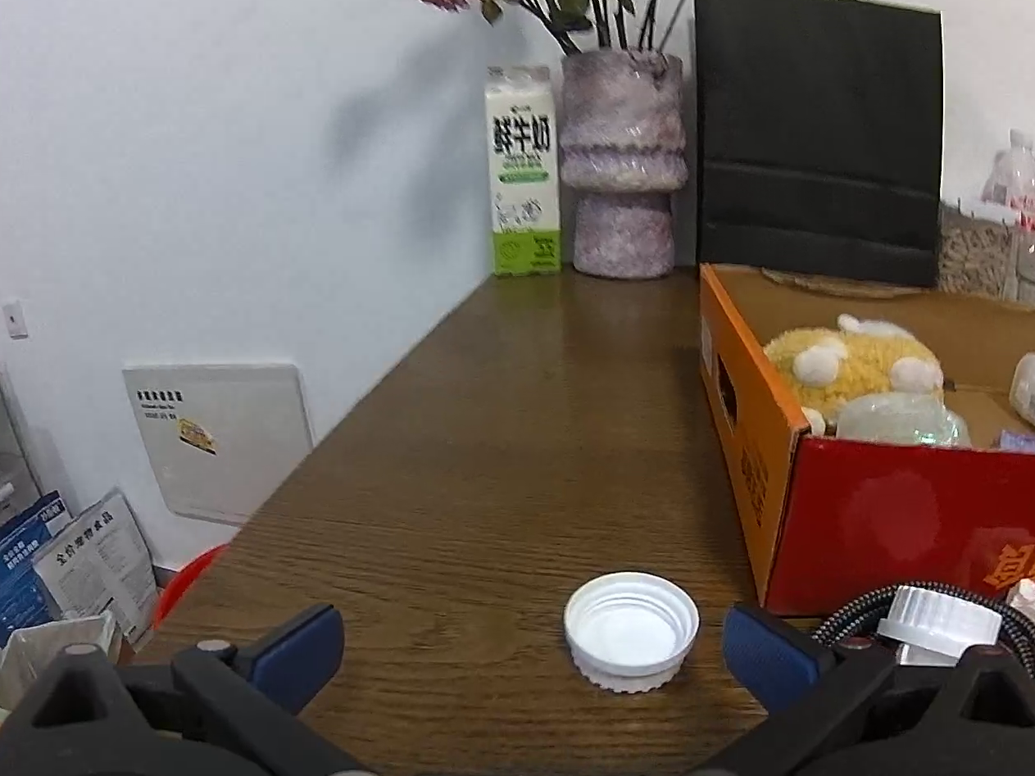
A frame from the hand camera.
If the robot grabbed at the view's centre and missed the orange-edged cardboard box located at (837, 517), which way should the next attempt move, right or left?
Right
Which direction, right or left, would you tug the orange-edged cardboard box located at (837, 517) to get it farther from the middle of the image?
Right
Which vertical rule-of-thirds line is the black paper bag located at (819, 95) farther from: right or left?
Left
